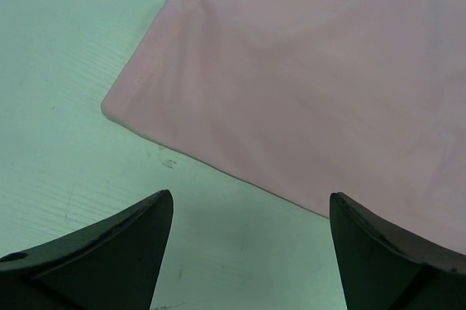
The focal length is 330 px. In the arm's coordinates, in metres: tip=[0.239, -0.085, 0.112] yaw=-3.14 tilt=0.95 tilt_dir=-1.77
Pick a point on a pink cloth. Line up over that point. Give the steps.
Pink cloth: at (368, 78)
Spot straight below the gripper: (222, 187)
Error right in the picture ≈ 0.119 m
Error up in the picture ≈ 0.091 m
Picture right, in the arm's axes = (cos(yaw), sin(yaw)) = (cos(-3.14), sin(-3.14)) = (-1.000, -0.002)
Picture up, in the arm's axes = (-sin(yaw), cos(yaw)) = (0.002, -1.000)
Move = error right × picture right + error up × picture up = 0.119 × (-1.000, -0.002) + 0.091 × (0.002, -1.000) = (-0.119, -0.091) m
Target = tip + move = (0.239, -0.085) + (-0.119, -0.091) = (0.120, -0.176) m
Distance to move = √((-0.119)² + (-0.091)²) = 0.150 m
Lined up to begin with (within 0.02 m)? 0.150 ≥ 0.02, so no
